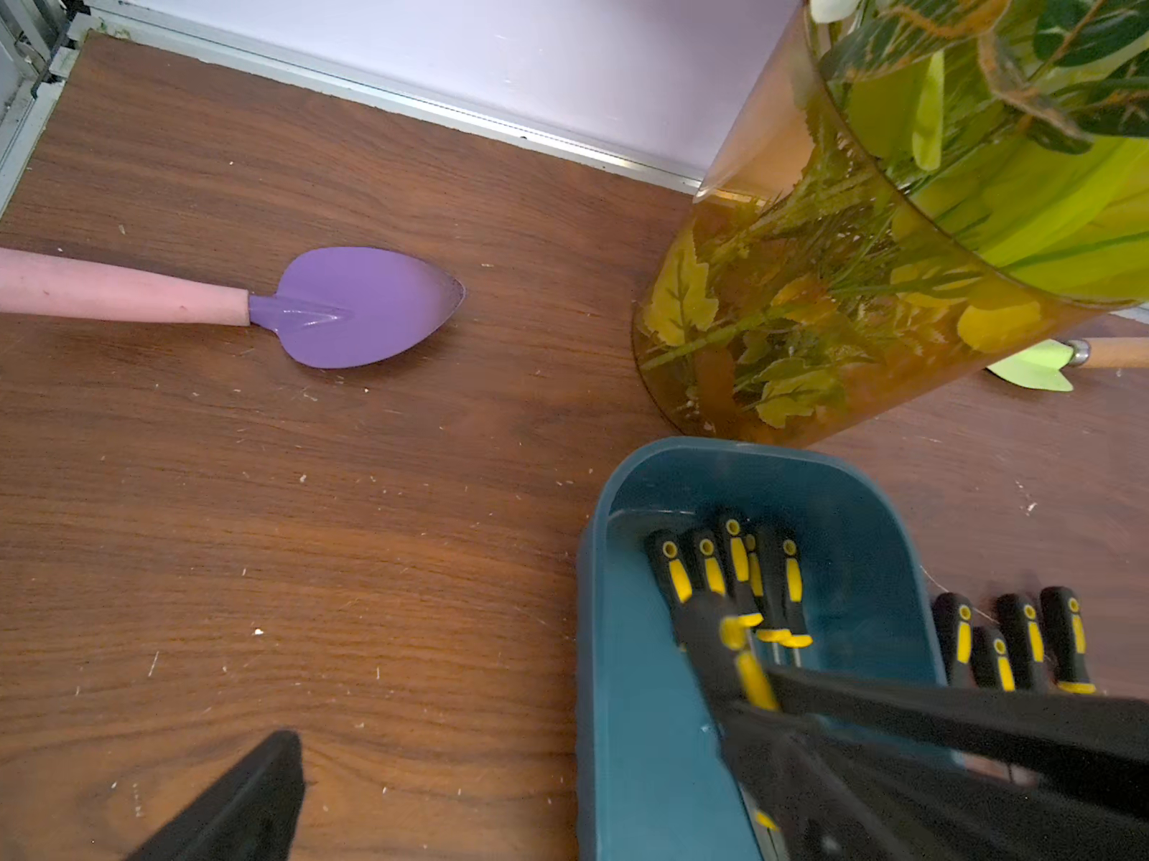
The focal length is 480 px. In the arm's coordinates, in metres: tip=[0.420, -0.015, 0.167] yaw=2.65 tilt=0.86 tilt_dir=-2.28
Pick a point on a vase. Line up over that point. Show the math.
Vase: pixel (821, 303)
Where the gripper would land: (455, 695)
Error right in the picture: about 0.128 m
Error up in the picture: about 0.141 m
Picture right, in the arm's axes = (cos(yaw), sin(yaw)) = (cos(2.65), sin(2.65)) = (-0.882, 0.472)
Picture up, in the arm's axes = (-sin(yaw), cos(yaw)) = (-0.472, -0.882)
Move = error right * picture right + error up * picture up = 0.128 * (-0.882, 0.472) + 0.141 * (-0.472, -0.882) = (-0.179, -0.064) m
New position = tip + move = (0.420, -0.015) + (-0.179, -0.064) = (0.241, -0.079) m
Length of the move = sqrt((-0.179)^2 + (-0.064)^2) = 0.190 m
Lined up before the move (within 0.02 m)? 0.190 >= 0.02, so no
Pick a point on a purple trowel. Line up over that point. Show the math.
Purple trowel: pixel (356, 303)
Where the gripper would land: (455, 695)
Error right in the picture: about -0.069 m
Error up in the picture: about 0.196 m
Picture right, in the arm's axes = (cos(yaw), sin(yaw)) = (cos(2.65), sin(2.65)) = (-0.882, 0.472)
Picture up, in the arm's axes = (-sin(yaw), cos(yaw)) = (-0.472, -0.882)
Move = error right * picture right + error up * picture up = -0.069 * (-0.882, 0.472) + 0.196 * (-0.472, -0.882) = (-0.032, -0.205) m
New position = tip + move = (0.420, -0.015) + (-0.032, -0.205) = (0.388, -0.220) m
Length of the move = sqrt((-0.032)^2 + (-0.205)^2) = 0.207 m
Lined up before the move (within 0.02 m)? 0.207 >= 0.02, so no
